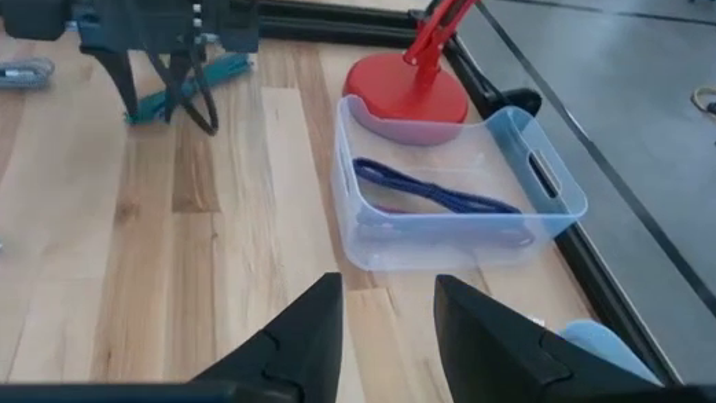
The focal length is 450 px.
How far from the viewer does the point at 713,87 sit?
2973 millimetres

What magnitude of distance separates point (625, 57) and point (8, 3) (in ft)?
11.35

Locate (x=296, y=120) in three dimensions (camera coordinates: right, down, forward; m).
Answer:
(-0.066, -0.085, 0.472)

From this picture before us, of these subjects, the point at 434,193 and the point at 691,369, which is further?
the point at 691,369

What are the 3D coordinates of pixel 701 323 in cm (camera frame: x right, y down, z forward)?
(123.2, 44.0, 160.2)

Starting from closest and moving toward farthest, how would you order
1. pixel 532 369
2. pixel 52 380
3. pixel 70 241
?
pixel 532 369, pixel 52 380, pixel 70 241

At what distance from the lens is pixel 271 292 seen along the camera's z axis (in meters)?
0.33

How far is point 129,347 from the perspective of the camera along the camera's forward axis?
0.928 feet

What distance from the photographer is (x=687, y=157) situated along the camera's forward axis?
7.675 feet

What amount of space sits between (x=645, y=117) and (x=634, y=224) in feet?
3.12

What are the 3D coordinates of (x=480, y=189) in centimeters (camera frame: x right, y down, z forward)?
(12.2, -1.2, 44.9)

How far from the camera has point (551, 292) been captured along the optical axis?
39.3cm

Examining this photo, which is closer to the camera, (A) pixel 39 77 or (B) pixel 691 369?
(A) pixel 39 77

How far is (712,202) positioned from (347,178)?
2.44 metres

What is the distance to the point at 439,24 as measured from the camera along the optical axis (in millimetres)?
467

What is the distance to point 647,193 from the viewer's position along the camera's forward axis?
6.761ft

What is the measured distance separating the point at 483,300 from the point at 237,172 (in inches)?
13.63

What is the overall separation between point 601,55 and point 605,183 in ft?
4.36

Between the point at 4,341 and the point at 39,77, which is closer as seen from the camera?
the point at 4,341

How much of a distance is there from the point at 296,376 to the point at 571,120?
2572 millimetres

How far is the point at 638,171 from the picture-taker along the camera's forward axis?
7.095 ft

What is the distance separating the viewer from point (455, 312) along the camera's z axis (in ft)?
0.29

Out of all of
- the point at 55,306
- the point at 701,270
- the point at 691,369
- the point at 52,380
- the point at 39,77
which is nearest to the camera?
the point at 52,380
